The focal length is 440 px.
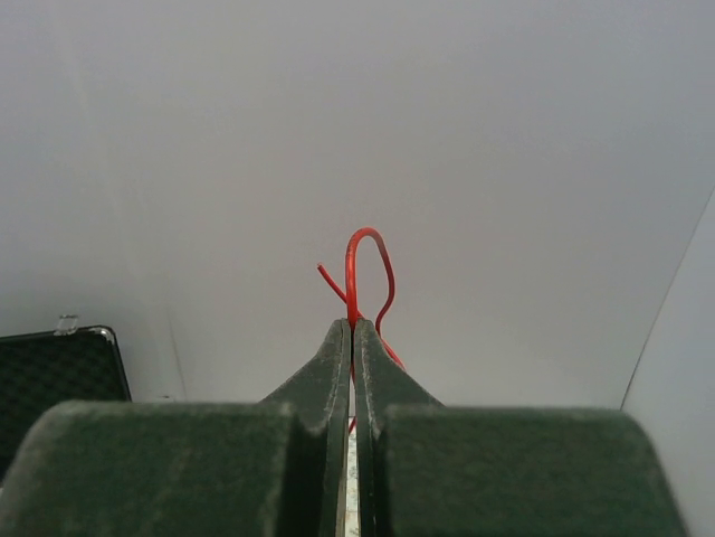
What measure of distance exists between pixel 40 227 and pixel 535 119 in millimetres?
699

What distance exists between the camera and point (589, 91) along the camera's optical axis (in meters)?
0.517

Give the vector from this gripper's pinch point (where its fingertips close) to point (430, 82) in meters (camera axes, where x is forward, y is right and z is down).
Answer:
(0.372, 0.088, -0.247)

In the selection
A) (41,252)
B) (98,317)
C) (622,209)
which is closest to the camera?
(622,209)

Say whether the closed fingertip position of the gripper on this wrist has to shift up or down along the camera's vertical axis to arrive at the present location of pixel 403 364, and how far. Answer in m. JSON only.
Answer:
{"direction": "down", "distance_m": 0.137}

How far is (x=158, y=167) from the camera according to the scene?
23.07 inches

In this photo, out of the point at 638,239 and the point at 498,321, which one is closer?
the point at 638,239

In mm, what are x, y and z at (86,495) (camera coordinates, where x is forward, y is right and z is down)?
(30, -19, 15)

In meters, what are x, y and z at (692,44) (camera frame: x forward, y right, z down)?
(0.485, 0.373, -0.256)

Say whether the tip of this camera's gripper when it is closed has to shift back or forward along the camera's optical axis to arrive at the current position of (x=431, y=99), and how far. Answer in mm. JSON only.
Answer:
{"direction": "forward", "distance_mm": 383}

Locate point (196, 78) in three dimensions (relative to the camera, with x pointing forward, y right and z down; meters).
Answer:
(0.527, -0.196, -0.235)

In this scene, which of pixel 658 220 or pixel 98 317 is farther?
pixel 98 317

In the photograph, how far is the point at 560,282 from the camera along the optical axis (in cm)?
66.8

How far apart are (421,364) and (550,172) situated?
368mm

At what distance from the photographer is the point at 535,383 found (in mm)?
771

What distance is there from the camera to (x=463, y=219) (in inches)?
24.38

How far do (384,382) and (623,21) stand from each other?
56.6 centimetres

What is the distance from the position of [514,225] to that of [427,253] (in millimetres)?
129

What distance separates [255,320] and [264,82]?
0.363 m

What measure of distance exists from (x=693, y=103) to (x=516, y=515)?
66.2 centimetres

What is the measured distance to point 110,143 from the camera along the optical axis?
57.0 centimetres

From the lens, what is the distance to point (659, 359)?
685 mm

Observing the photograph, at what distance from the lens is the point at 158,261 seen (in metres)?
0.660

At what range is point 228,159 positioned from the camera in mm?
579

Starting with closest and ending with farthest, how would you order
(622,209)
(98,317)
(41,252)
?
(622,209) → (41,252) → (98,317)

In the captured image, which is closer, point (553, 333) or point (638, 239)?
point (638, 239)

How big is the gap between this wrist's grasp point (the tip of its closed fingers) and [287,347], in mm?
611
